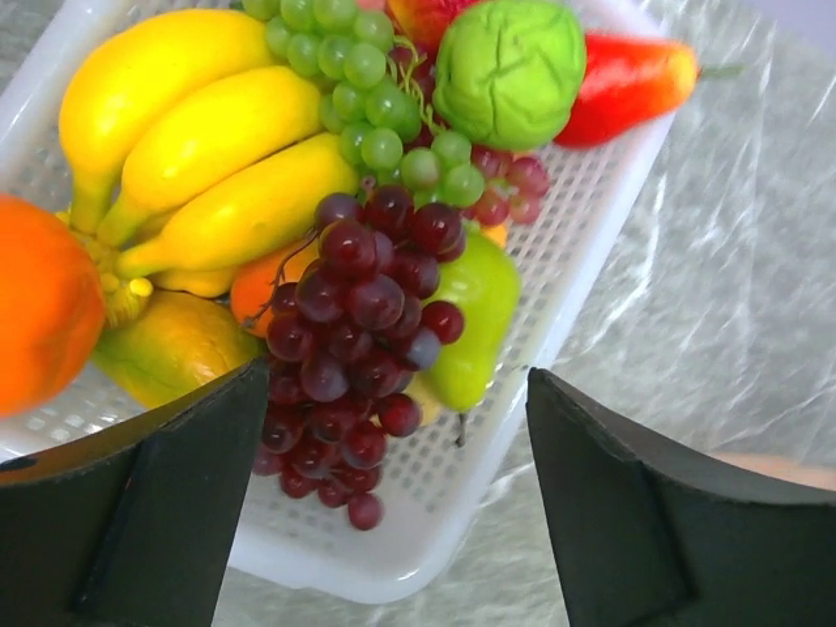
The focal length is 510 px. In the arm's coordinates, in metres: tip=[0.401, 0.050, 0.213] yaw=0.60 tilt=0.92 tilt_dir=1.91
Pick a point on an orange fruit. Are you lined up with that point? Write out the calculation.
Orange fruit: pixel (50, 303)
Where the gripper would land if lowered vertically: (356, 359)
Gap right in the image ≈ -0.106 m
Gap up in the image ≈ 0.020 m
Image right, in the arm's axes = (cos(yaw), sin(yaw)) = (cos(0.60), sin(0.60)) = (0.825, 0.565)
Image up, in the arm's axes = (-sin(yaw), cos(yaw)) = (-0.565, 0.825)
Move = gap right * image right + gap up * image up = -0.106 * (0.825, 0.565) + 0.020 * (-0.565, 0.825) = (-0.099, -0.043) m
Target = tip + move = (0.401, 0.050) + (-0.099, -0.043) = (0.302, 0.007) m
Length of the move = sqrt((-0.099)^2 + (-0.043)^2) = 0.108 m
Lined up (within 0.02 m)? 0.108 >= 0.02, so no
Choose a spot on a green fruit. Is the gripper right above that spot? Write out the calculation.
Green fruit: pixel (512, 55)
Where the gripper would land if lowered vertically: (356, 359)
Gap right in the image ≈ 0.061 m
Gap up in the image ≈ 0.126 m
Image right, in the arm's axes = (cos(yaw), sin(yaw)) = (cos(0.60), sin(0.60)) = (0.825, 0.565)
Image up, in the arm's axes = (-sin(yaw), cos(yaw)) = (-0.565, 0.825)
Move = gap right * image right + gap up * image up = 0.061 * (0.825, 0.565) + 0.126 * (-0.565, 0.825) = (-0.021, 0.138) m
Target = tip + move = (0.401, 0.050) + (-0.021, 0.138) = (0.380, 0.188) m
Length of the move = sqrt((-0.021)^2 + 0.138^2) = 0.140 m
Lined up (within 0.02 m)? 0.140 >= 0.02, so no
